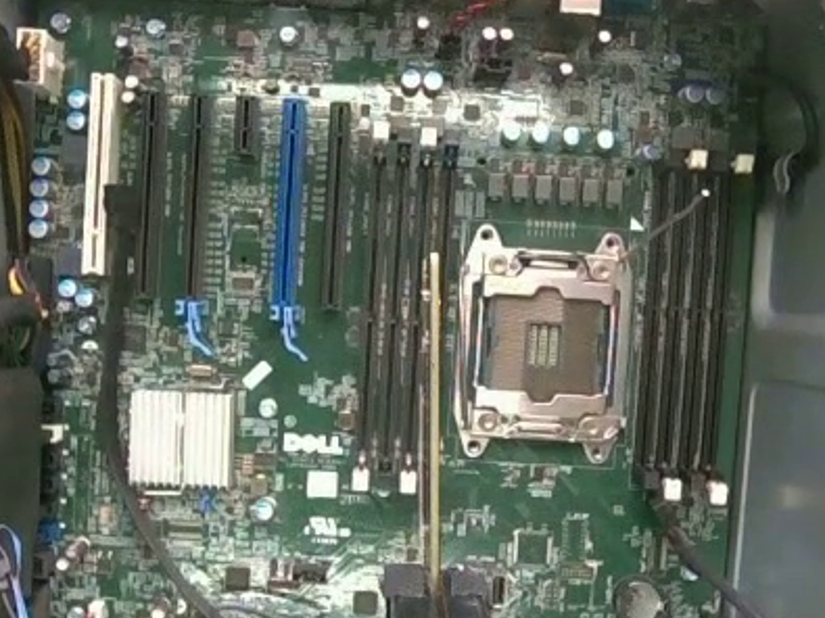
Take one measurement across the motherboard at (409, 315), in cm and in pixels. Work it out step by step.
True span ≈ 30.7 cm
Edges: (54, 298), (742, 331)
Span in pixels = √((742 − 54)² + (331 − 298)²) = 689 px
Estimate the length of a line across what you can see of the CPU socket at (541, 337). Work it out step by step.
True span ≈ 8.4 cm
Edges: (537, 438), (546, 250)
Span in pixels = √((546 − 537)² + (438 − 250)²) = 188 px
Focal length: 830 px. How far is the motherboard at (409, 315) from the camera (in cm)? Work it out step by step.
Distance = focal length × true span ÷ span in pixels = 830 × 30.7 ÷ 689 = 37.0 cm
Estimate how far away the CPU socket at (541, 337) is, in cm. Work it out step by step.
Distance = focal length × true span ÷ span in pixels = 830 × 8.4 ÷ 188 = 37.1 cm
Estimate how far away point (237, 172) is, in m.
0.365
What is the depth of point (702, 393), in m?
0.370
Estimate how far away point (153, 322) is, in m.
0.368
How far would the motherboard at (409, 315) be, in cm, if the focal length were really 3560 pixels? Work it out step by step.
Distance = focal length × true span ÷ span in pixels = 3560 × 30.7 ÷ 689 = 158.6 cm
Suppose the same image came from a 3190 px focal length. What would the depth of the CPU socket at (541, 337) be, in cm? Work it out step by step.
Distance = focal length × true span ÷ span in pixels = 3190 × 8.4 ÷ 188 = 142.5 cm
